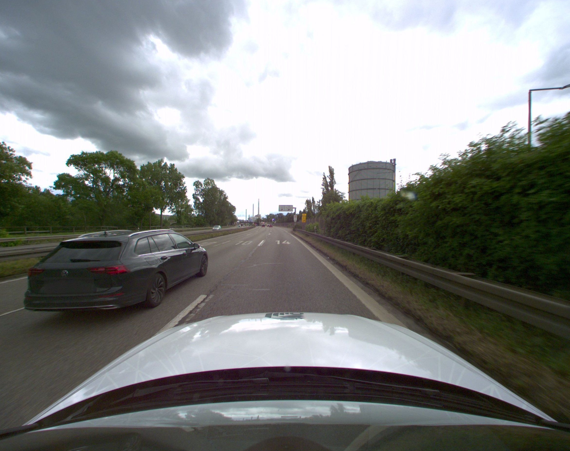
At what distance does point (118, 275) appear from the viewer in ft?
11.5

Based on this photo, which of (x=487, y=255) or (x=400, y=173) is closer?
(x=487, y=255)

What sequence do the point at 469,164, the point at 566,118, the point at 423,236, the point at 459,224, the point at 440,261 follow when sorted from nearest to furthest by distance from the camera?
the point at 566,118
the point at 469,164
the point at 459,224
the point at 440,261
the point at 423,236

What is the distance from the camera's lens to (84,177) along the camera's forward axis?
3959 centimetres

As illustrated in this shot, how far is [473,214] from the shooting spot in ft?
13.2

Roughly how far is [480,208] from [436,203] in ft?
2.46

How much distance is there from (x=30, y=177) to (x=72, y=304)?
117 feet

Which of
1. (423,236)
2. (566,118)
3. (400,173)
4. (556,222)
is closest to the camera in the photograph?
(556,222)

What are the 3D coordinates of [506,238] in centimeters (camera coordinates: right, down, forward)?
(328, 19, 357)

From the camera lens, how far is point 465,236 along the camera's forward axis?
173 inches

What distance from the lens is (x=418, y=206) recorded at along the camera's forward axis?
507 cm

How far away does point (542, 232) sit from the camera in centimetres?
300

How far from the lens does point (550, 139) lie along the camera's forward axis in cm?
304

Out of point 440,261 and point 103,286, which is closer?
point 103,286

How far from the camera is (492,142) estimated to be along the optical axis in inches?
163

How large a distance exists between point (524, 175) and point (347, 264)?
16.9 ft

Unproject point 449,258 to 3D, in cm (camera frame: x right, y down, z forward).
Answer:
(319, 62, 466)

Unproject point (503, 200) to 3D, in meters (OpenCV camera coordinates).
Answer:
(3.09, -0.34, 3.40)

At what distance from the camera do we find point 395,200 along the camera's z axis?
7012 mm

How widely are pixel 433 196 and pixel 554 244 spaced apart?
2.53 meters

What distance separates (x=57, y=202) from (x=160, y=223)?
2903 centimetres

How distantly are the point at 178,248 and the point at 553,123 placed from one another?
6.92 m

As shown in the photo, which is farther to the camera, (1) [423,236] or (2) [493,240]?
(1) [423,236]
